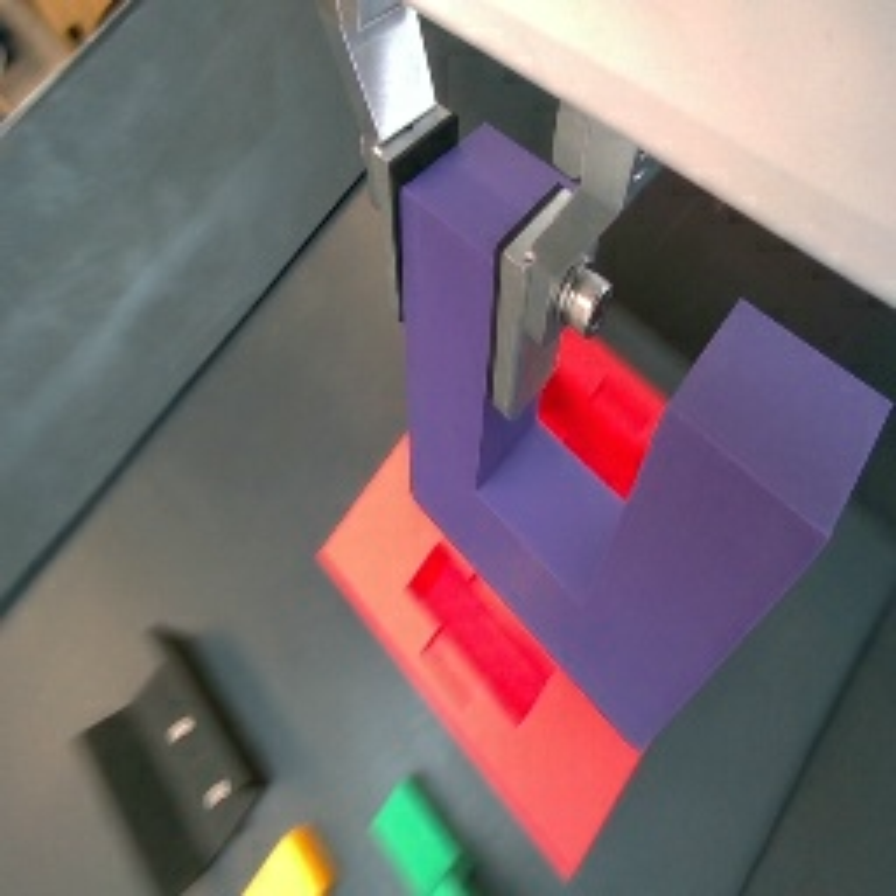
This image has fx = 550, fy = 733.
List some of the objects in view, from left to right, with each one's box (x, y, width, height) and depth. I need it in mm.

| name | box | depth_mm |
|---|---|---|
| black metal bracket | [80, 630, 182, 262] | 422 |
| green block | [371, 777, 98, 119] | 350 |

